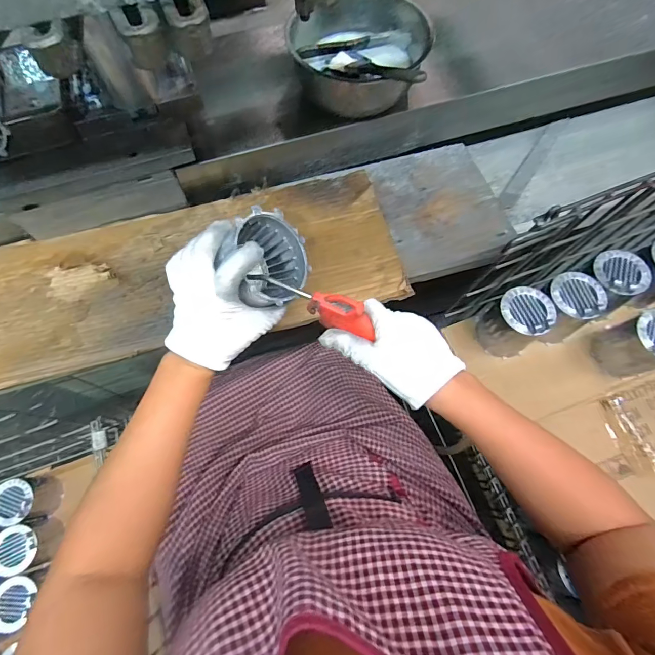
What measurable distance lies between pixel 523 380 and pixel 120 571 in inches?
27.17

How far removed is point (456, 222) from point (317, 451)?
372 millimetres

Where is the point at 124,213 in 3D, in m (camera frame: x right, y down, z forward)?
(-0.273, -0.154, 0.506)

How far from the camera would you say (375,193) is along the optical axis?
570mm

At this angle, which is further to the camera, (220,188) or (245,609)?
(220,188)

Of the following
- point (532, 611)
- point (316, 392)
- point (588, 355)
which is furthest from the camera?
point (588, 355)

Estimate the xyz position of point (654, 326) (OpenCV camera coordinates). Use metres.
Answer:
(0.520, -0.004, 0.660)

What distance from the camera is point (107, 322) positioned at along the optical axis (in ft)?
1.594

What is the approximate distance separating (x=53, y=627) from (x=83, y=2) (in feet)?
1.440

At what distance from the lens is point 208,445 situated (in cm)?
60.6

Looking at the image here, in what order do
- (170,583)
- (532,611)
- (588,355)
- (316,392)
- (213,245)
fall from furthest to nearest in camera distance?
(588,355) → (316,392) → (170,583) → (213,245) → (532,611)

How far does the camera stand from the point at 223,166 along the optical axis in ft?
1.823

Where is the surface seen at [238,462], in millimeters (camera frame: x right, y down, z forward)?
(-131, 193, 571)

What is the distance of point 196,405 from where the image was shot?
390 millimetres

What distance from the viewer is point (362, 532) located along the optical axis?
12.22 inches

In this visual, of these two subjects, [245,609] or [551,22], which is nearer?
[245,609]

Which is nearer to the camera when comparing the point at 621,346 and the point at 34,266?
the point at 34,266

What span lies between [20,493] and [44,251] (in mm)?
579

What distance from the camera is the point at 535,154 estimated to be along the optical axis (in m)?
0.690

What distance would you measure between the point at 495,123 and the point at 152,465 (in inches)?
26.41

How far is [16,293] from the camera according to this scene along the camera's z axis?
0.503 metres

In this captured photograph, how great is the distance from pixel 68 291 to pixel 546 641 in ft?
1.885

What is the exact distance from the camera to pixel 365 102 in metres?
0.514
